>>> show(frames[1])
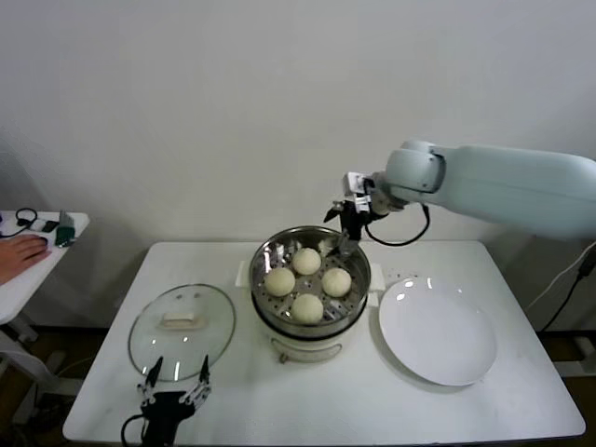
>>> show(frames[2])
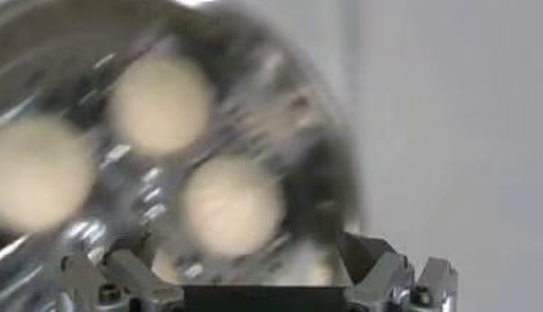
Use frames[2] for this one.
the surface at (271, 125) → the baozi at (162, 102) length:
87 millimeters.
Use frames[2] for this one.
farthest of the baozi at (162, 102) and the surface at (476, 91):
The surface at (476, 91).
